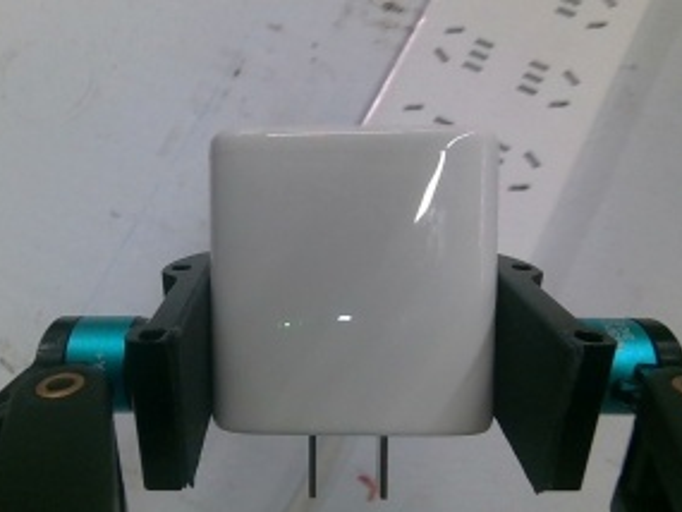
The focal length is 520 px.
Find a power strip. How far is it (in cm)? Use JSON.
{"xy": [508, 65], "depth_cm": 22.0}
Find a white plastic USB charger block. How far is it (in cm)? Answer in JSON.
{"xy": [352, 209], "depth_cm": 8.8}
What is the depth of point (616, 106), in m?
0.243
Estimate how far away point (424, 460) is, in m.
0.214
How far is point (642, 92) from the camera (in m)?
0.243
